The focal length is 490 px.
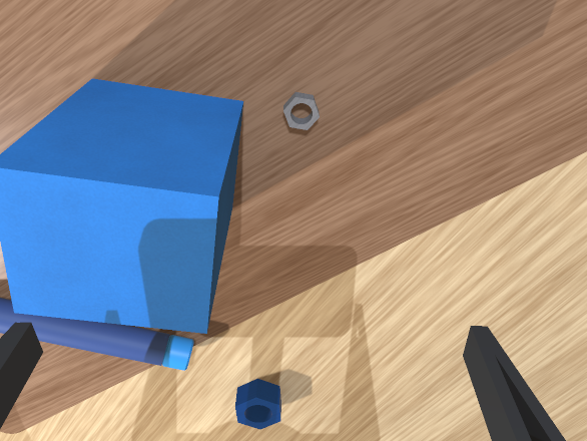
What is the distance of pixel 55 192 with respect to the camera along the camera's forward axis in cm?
13.2

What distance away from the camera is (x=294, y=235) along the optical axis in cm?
23.5

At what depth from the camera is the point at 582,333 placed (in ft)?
0.891

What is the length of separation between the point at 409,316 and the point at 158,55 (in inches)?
7.08

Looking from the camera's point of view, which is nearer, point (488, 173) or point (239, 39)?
point (239, 39)

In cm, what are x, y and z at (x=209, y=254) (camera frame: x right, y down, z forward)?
(-2.4, 1.0, 14.3)

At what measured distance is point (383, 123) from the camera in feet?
0.671

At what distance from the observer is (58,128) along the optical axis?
0.499ft

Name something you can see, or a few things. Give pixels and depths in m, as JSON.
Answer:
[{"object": "block", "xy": [119, 206], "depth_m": 0.134}, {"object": "nut", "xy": [301, 121], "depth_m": 0.200}, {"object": "marker", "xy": [90, 335], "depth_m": 0.250}]

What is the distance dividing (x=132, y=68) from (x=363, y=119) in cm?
9.5

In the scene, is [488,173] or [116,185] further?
[488,173]

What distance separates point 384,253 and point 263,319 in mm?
75

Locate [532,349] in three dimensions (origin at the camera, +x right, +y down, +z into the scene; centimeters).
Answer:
(13.6, 7.3, 27.8)

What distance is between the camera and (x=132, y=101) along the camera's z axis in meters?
0.180

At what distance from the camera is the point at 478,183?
22.0 cm

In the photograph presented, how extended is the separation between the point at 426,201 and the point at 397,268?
0.132ft

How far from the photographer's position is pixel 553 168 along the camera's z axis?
0.217 meters
